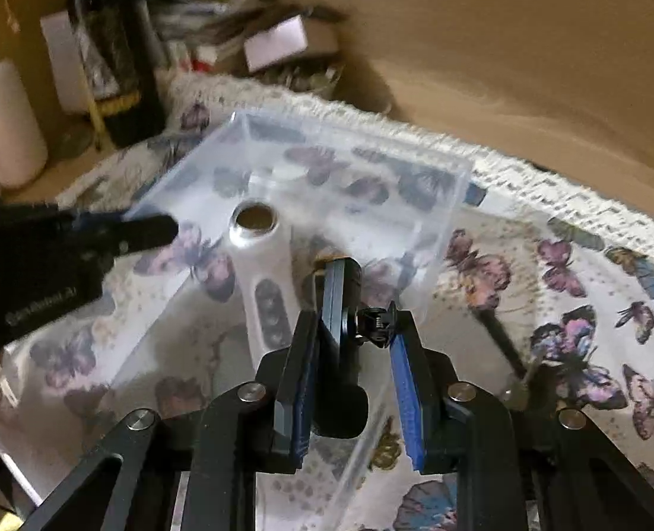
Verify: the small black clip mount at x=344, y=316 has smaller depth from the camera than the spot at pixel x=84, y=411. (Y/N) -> Y
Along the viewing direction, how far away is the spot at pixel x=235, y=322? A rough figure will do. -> 218 mm
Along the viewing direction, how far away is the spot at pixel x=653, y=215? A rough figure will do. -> 276 mm
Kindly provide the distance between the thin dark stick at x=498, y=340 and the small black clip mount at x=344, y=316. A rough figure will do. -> 140 mm
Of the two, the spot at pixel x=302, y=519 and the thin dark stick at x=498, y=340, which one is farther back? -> the thin dark stick at x=498, y=340
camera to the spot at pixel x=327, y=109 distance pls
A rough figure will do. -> 302 mm
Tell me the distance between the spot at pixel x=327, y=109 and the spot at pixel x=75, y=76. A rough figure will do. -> 347 mm
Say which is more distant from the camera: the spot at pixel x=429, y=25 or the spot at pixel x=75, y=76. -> the spot at pixel x=75, y=76
